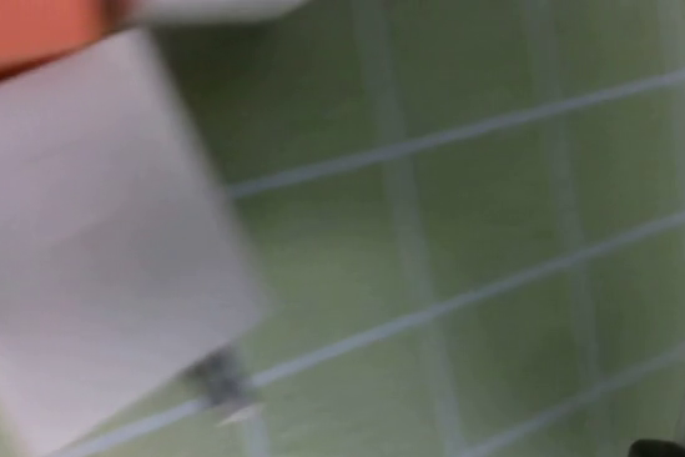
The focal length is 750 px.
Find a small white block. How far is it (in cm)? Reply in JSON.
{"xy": [114, 239], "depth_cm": 12.5}
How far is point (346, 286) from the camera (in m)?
0.179
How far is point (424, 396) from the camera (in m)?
0.192
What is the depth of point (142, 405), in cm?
15.7
